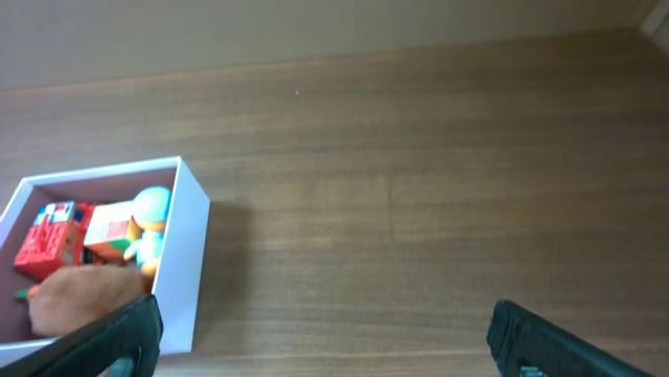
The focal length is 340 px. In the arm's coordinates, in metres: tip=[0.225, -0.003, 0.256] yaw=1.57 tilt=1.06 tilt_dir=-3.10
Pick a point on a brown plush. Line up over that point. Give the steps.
Brown plush: at (82, 292)
Going straight down, the gripper lands: below the picture
Gap right in the picture ~ -0.242 m
Gap up in the picture ~ 0.071 m
Picture right, in the arm's axes = (cos(yaw), sin(yaw)) = (cos(1.57), sin(1.57)) = (0.001, 1.000)
Picture up, in the arm's axes = (-sin(yaw), cos(yaw)) = (-1.000, 0.001)
Move = gap right * picture right + gap up * picture up = -0.242 * (0.001, 1.000) + 0.071 * (-1.000, 0.001) = (-0.071, -0.242) m
Target = tip + move = (0.225, -0.003) + (-0.071, -0.242) = (0.154, -0.245) m
Length of the move = sqrt((-0.071)**2 + (-0.242)**2) = 0.252 m
Lined up before the move (within 0.02 m)? 0.252 >= 0.02, so no
